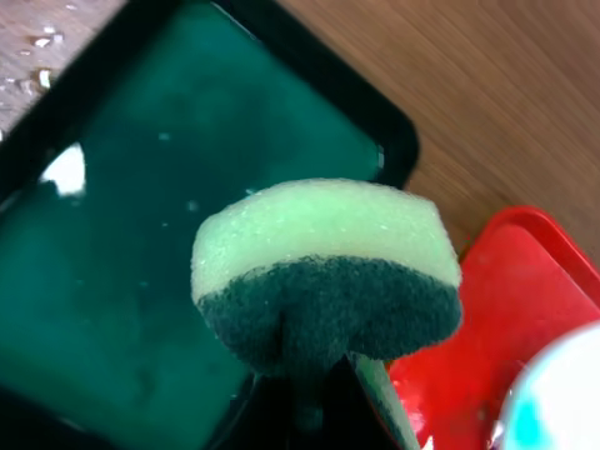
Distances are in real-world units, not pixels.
What's the as-the-crow-flies distance from the spot at pixel 106,164 to the spot at pixel 236,190? Reply in plain English.

A straight line from the spot at pixel 106,164 to the spot at pixel 236,190 would be 0.077 meters long.

camera to the spot at pixel 144,85 distance pls
Reply in plain English.

By my estimate, the spot at pixel 144,85 is 0.249 meters from the camera.

How far is the spot at pixel 13,166 from where the picture was taken? Reply in plain English.

From the lens, the spot at pixel 13,166 is about 0.209 meters away.

Where along the depth axis is the spot at pixel 58,284, counting from the camera? Reply in plain English.

From the viewpoint of this photo, the spot at pixel 58,284 is 0.231 meters away.

What's the camera depth reading for the spot at pixel 250,151? Reply in plain English.

The camera is separated from the spot at pixel 250,151 by 0.266 meters.

How far is the spot at pixel 144,85 to the spot at pixel 13,166? Reply in plain English.

The spot at pixel 144,85 and the spot at pixel 13,166 sit about 0.085 meters from each other.

At what distance from the camera does the spot at pixel 154,311 appear? Reply in plain English.

The camera is separated from the spot at pixel 154,311 by 0.245 meters.

From where this photo was taken, how far away is the spot at pixel 106,164? Reply in plain English.

The distance between the lens and the spot at pixel 106,164 is 0.241 meters.

